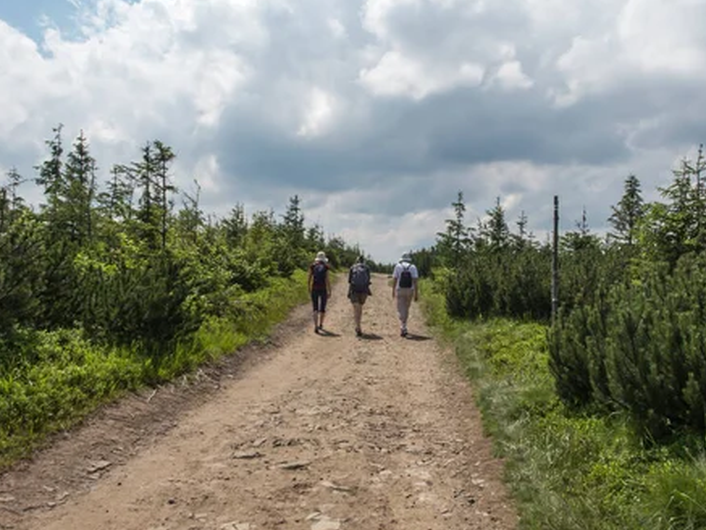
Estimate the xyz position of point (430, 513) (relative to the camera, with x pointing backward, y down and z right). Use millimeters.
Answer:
(-4968, 2034, 637)

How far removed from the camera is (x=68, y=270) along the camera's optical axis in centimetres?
982

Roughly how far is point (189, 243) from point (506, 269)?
9719mm

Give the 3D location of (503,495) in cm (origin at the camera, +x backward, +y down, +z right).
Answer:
(-529, 202, 132)

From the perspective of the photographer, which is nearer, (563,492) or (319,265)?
(563,492)

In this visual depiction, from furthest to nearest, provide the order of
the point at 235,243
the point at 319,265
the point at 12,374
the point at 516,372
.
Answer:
the point at 235,243 → the point at 319,265 → the point at 516,372 → the point at 12,374

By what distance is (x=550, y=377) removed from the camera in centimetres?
817

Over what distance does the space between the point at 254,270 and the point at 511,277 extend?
31.2 feet

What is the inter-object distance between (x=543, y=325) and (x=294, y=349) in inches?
209

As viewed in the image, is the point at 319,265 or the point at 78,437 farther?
the point at 319,265

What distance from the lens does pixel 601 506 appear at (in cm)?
444

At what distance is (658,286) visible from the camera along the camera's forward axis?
678 cm

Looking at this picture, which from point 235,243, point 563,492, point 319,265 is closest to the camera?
point 563,492

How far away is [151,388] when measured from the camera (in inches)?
341

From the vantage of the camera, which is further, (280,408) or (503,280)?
(503,280)

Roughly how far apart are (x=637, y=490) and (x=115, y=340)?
301 inches

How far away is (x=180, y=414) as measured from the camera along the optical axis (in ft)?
26.2

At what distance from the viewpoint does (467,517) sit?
4.88m

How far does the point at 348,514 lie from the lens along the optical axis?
191 inches

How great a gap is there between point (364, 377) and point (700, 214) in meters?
7.37

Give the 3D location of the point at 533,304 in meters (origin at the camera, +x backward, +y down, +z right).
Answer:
(-15.26, 1.00, 4.55)

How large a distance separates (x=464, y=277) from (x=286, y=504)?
528 inches

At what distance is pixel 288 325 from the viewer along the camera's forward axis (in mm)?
16126
